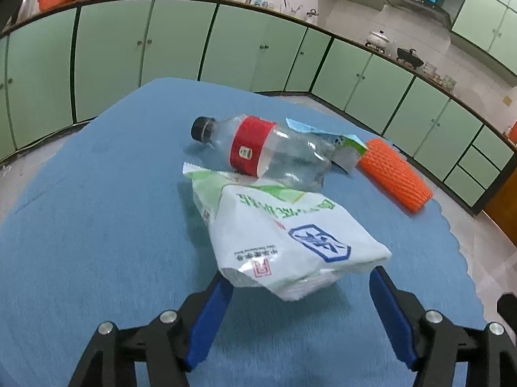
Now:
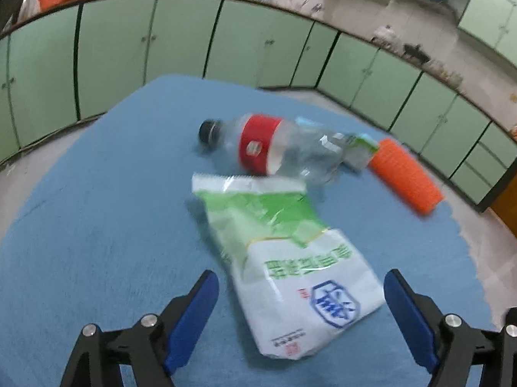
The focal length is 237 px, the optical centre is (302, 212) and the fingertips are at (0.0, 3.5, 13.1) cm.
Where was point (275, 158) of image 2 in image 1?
[264, 160]
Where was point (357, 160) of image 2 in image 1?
[346, 160]
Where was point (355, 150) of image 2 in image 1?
[344, 150]
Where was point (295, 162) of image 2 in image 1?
[284, 165]
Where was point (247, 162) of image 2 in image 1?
[238, 165]
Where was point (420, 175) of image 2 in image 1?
[409, 174]
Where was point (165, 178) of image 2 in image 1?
[158, 170]
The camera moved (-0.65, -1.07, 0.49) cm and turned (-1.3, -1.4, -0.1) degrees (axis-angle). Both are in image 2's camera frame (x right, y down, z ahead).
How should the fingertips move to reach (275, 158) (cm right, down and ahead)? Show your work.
In image 1: (264, 160)
Lens distortion: small
Corrected for the turn = (264, 160) rotated by (1.3, 1.4, 0.1) degrees = (270, 154)
Shift in x = 270 − 275 = -5 px, too small to triangulate
Depth by eye ≈ 19.8 cm
Right of the camera ≈ -2.3 cm
Down from the camera ≈ -4.7 cm
From the fingertips = (right, down, depth) − fingertips = (-2.3, -4.7, 19.8) − (0.0, 3.5, 13.1) = (-2.3, -8.2, 6.7) cm
Would the fingertips close on that exact spot? no
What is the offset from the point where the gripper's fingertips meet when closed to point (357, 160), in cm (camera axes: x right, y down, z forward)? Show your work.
In image 1: (346, 160)
Lens distortion: small
Corrected for the turn = (346, 160) rotated by (1.3, 1.4, 0.1) degrees = (352, 154)
Shift in y = 154 − 160 = -6 px, too small to triangulate
Depth by eye ≈ 30.5 cm
Right of the camera ≈ 7.4 cm
Down from the camera ≈ -7.0 cm
From the fingertips = (right, down, depth) − fingertips = (7.4, -7.0, 30.5) − (0.0, 3.5, 13.1) = (7.4, -10.5, 17.4) cm
Would the fingertips close on that exact spot? no
